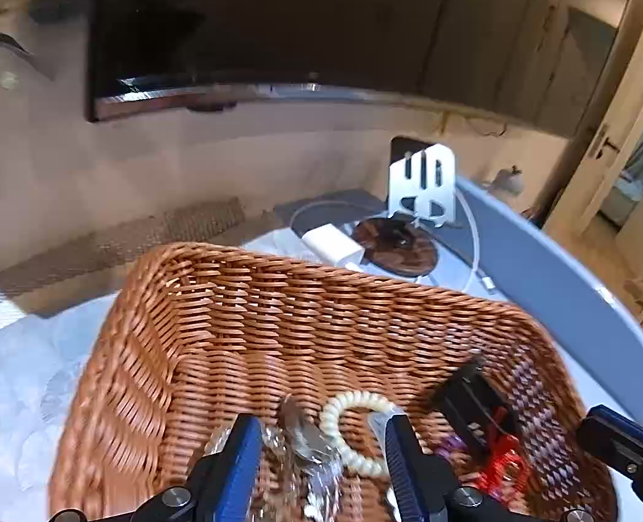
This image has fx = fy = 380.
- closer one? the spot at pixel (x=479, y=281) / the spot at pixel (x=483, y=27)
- The spot at pixel (x=483, y=27)
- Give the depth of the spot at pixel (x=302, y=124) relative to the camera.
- 36.1 centimetres
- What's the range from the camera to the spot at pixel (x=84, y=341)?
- 21.3 centimetres
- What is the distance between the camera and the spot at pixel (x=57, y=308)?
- 21.7 centimetres
